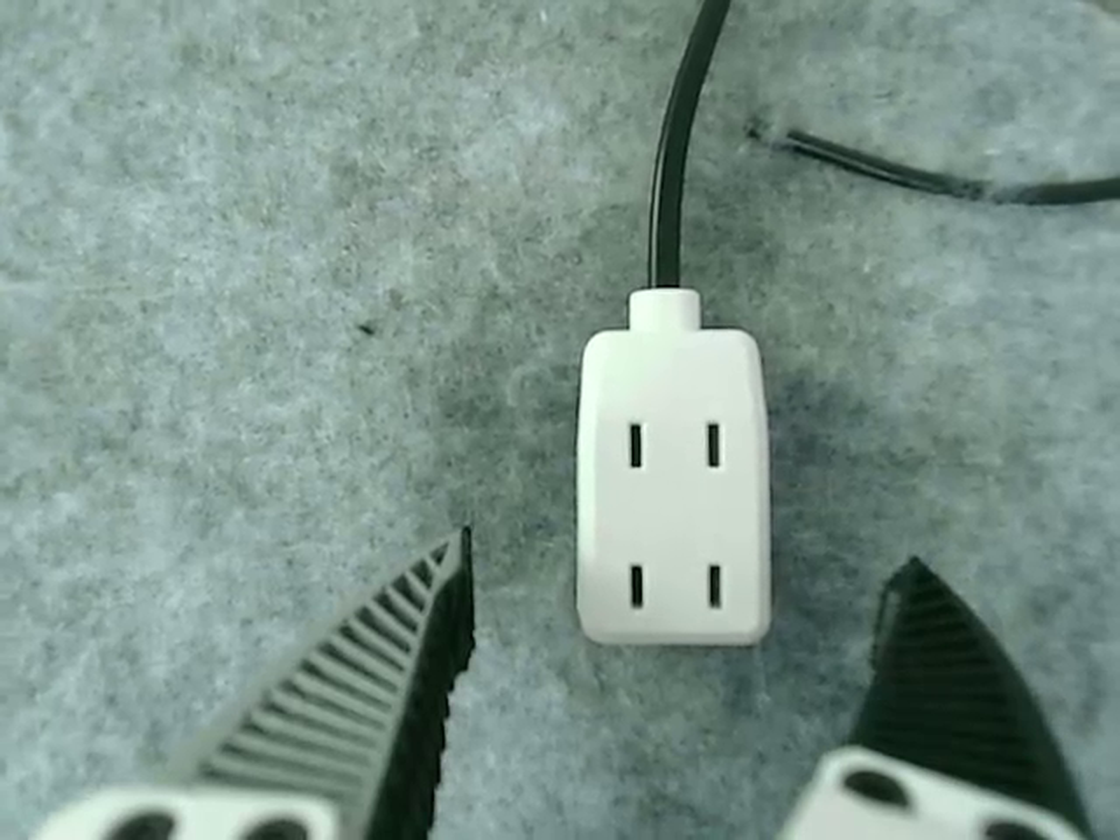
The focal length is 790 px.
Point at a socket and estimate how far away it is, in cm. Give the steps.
Pixel: (674, 482)
Edge pixels: (674, 289), (674, 643)
Span in the image = 643 - 289 = 354 px
Real span ≈ 5.2 cm
Distance = focal length * real span / span in the image = 790 * 5.2 / 354 = 11.6 cm
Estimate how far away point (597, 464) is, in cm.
11.6
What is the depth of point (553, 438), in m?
0.142
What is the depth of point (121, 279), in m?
0.146
